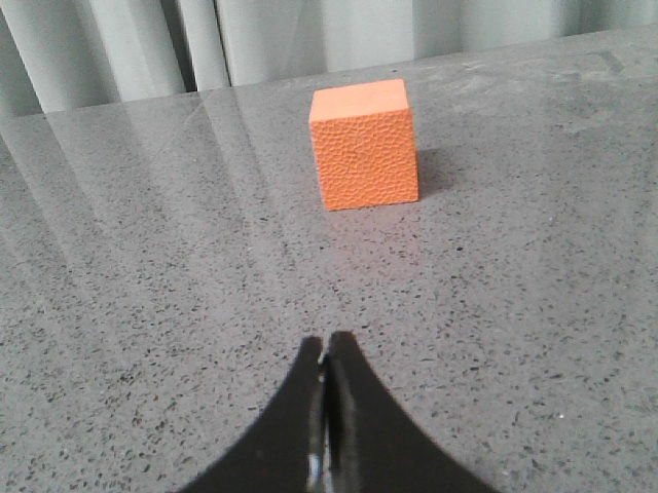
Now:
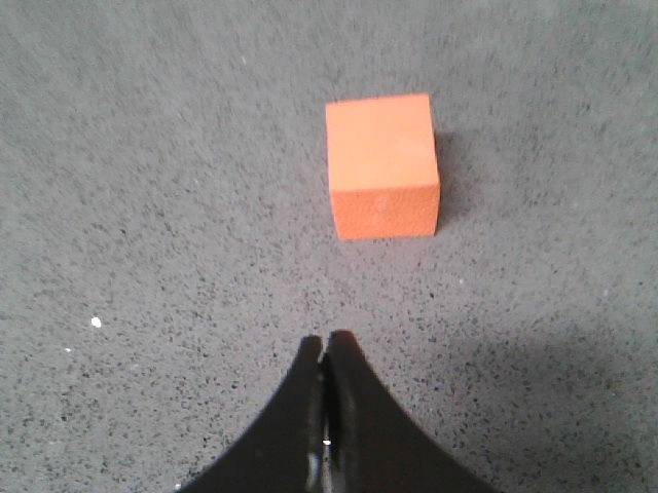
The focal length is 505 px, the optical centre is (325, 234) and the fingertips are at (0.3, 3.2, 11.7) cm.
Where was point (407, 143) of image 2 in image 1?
[382, 96]
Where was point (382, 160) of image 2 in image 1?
[359, 105]
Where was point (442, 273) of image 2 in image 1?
[426, 222]
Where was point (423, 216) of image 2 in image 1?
[402, 169]
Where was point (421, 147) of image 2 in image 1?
[393, 96]
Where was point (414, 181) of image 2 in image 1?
[386, 109]
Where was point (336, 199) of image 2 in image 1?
[315, 136]
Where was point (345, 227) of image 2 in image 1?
[328, 184]
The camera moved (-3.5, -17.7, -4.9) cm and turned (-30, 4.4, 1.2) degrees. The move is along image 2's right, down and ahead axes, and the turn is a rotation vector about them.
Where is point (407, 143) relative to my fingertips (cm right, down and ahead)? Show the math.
Match in image 1: (382, 96)
Lens distortion: small
Corrected for the turn = (382, 96) rotated by (30, -4.4, -1.2) degrees = (348, -275)
Parallax in y = -275 - 143 = -418 px
Pixels from centre = -275 - 234 = -509 px
Depth = (focal length * move down - pixels from centre * move ahead) / parallax = (505 * (-17.7) - (-509) * (-4.9)) / (-418) = (-8938.5 - 2494.1) / (-418) = -11432.6 / (-418) = 27.4 cm
Right of the camera = (x - centre x) * depth / focal length = (407 - 325) * 27.4 / 505 = 4.4 cm
Down from the camera = (y - centre y) * depth / focal length = (143 - 234) * 27.4 / 505 = -4.9 cm
From the fingertips = (right, down, depth) - fingertips = (4.4, -4.9, 27.4) - (0.3, 3.2, 11.7) = (4.1, -8.1, 15.7) cm
Between the fingers? no
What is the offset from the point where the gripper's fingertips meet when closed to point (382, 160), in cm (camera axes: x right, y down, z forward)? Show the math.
Match in image 1: (359, 105)
Lens distortion: small
Corrected for the turn = (359, 105) rotated by (30, -4.4, -1.2) degrees = (317, -259)
Parallax in y = -259 - 160 = -419 px
Pixels from centre = -259 - 234 = -493 px
Depth = (focal length * move down - pixels from centre * move ahead) / parallax = (505 * (-17.7) - (-493) * (-4.9)) / (-419) = (-8938.5 - 2415.7) / (-419) = -11354.2 / (-419) = 27.1 cm
Right of the camera = (x - centre x) * depth / focal length = (382 - 325) * 27.1 / 505 = 3.1 cm
Down from the camera = (y - centre y) * depth / focal length = (160 - 234) * 27.1 / 505 = -4.0 cm
From the fingertips = (right, down, depth) - fingertips = (3.1, -4.0, 27.1) - (0.3, 3.2, 11.7) = (2.8, -7.2, 15.4) cm
Between the fingers? no
